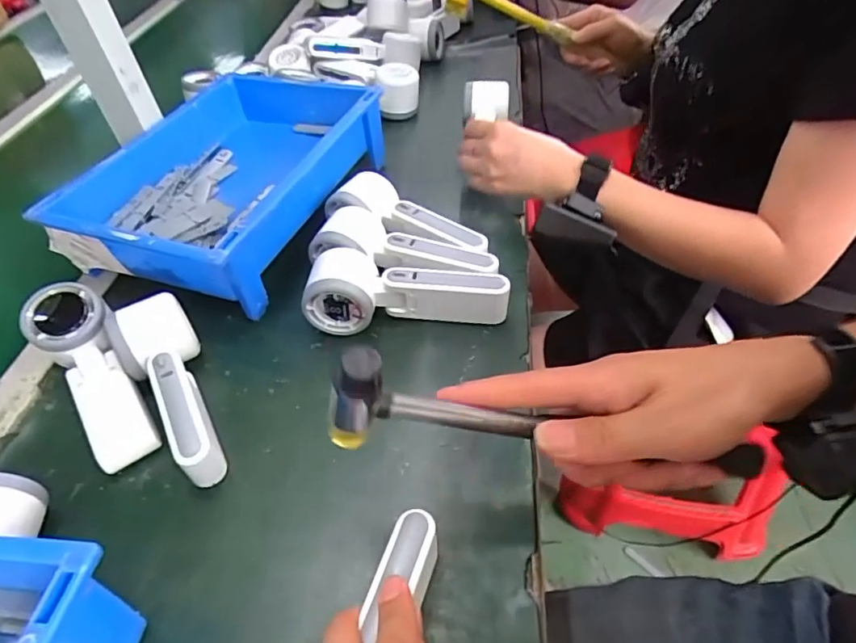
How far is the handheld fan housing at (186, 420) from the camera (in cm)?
40.2
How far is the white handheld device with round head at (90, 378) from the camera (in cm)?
41.7
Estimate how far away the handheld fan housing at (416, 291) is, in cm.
45.3
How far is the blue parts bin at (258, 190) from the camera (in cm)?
56.5
